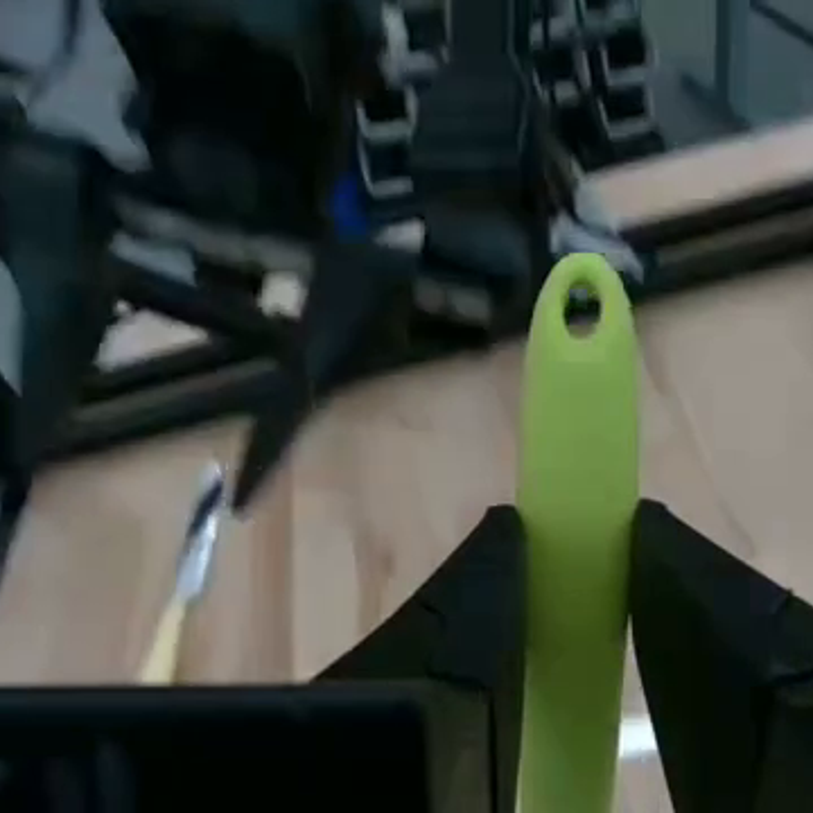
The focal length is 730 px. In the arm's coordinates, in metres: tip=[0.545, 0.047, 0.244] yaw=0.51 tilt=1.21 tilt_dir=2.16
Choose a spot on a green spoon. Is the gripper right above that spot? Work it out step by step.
Green spoon: pixel (579, 473)
Spot straight below the gripper: (571, 537)
Error right in the image ≈ 0.003 m
Error up in the image ≈ -0.001 m
Image right, in the arm's axes = (cos(yaw), sin(yaw)) = (cos(0.51), sin(0.51)) = (0.873, 0.488)
Image up, in the arm's axes = (-sin(yaw), cos(yaw)) = (-0.488, 0.873)
Move = error right × image right + error up × image up = 0.003 × (0.873, 0.488) + (-0.001) × (-0.488, 0.873) = (0.003, 0.001) m
New position = tip + move = (0.545, 0.047) + (0.003, 0.001) = (0.548, 0.048) m
Length of the move = √(0.003² + 0.001²) = 0.003 m
Lined up (within 0.02 m)? 0.003 < 0.02, so yes
